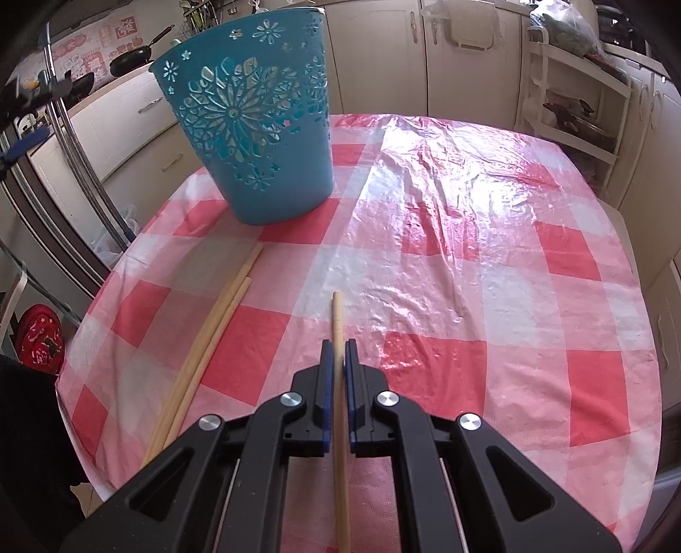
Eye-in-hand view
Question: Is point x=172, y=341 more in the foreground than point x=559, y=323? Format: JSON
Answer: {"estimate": false}

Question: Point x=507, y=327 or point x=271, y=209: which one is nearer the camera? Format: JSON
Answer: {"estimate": "point x=507, y=327"}

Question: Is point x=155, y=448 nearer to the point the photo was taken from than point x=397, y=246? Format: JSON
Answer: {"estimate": true}

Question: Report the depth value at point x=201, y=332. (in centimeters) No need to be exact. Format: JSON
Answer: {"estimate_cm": 15}

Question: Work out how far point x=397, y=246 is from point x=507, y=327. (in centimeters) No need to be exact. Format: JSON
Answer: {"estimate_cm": 9}

